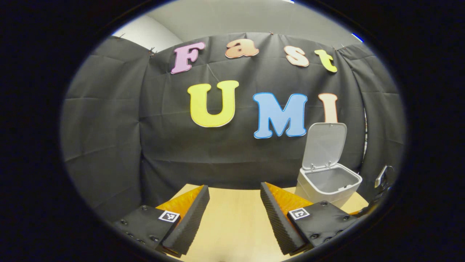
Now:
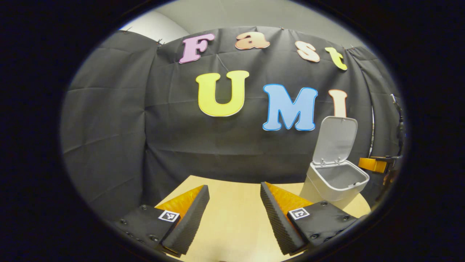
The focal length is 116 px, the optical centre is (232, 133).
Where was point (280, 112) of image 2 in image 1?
[270, 120]
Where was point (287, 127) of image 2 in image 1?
[278, 134]
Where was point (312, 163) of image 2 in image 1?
[302, 169]
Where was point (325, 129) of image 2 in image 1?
[313, 135]
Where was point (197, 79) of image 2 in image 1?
[188, 90]
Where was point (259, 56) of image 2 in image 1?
[249, 64]
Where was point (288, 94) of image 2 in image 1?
[278, 101]
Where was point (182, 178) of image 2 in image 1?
[178, 186]
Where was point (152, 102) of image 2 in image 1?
[146, 113]
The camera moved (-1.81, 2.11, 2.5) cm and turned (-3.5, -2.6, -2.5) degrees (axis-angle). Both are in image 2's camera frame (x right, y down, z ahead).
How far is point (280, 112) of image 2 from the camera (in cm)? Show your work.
Same point in image 1: (270, 120)
Lens distortion: too large to triangulate
Estimated depth: about 69.7 cm
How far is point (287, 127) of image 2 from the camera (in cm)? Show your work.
Same point in image 1: (278, 134)
Lens distortion: too large to triangulate
Estimated depth: about 70.5 cm
